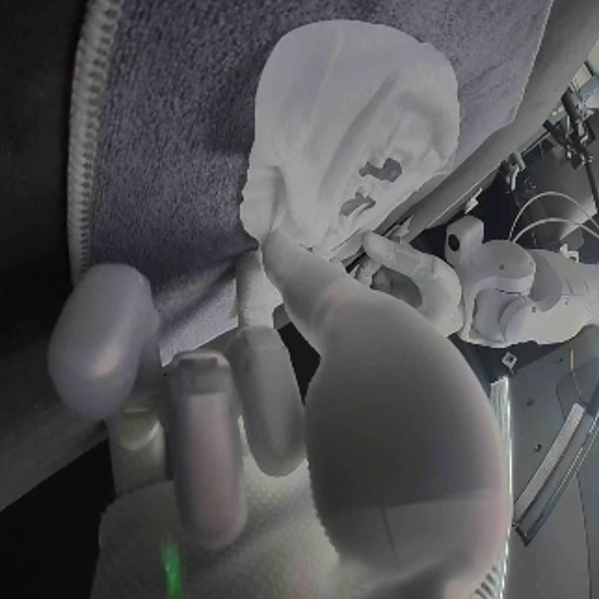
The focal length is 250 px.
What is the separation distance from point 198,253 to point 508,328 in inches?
12.51

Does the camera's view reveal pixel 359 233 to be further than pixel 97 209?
Yes

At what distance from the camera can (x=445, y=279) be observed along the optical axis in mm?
233

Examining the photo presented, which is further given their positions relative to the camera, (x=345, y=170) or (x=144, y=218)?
(x=345, y=170)

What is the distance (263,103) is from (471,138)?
227 mm

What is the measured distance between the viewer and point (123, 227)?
0.208ft

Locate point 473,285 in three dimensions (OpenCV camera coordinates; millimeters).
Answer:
(194, -16, 241)

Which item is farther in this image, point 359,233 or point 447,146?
point 359,233

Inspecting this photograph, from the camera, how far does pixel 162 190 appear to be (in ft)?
0.21

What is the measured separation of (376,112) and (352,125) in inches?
0.52

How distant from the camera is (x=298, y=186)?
106 mm

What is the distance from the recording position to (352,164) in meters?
0.12

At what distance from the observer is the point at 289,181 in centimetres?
9.9

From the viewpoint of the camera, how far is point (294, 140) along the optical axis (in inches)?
3.30

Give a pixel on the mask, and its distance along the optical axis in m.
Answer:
(350, 127), 0.095 m

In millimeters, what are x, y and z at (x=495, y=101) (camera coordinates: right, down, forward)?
(153, -130, 141)

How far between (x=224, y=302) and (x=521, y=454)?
7.346ft

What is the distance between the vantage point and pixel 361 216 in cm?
19.3
